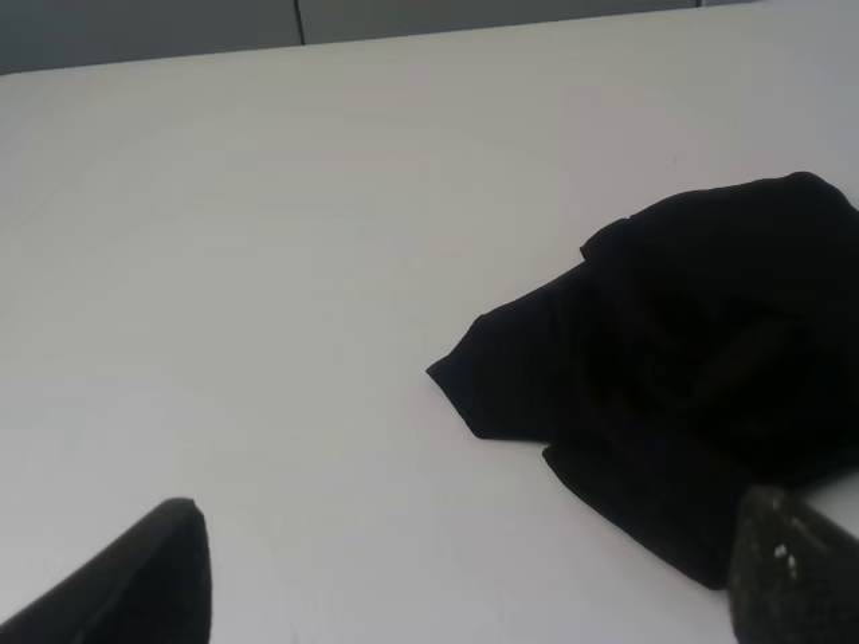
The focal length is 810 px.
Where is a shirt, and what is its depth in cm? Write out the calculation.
Pixel: (685, 389)
Opposite edges: (591, 238), (808, 483)
Apparent span = √((808 - 591)² + (483 - 238)²) = 327 px
Real span ≈ 15.9 cm
Distance = focal length × real span / apparent span = 810 × 15.9 / 327 = 39.4 cm
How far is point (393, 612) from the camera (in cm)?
37.7
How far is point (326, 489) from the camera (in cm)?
41.8
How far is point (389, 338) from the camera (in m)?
0.479
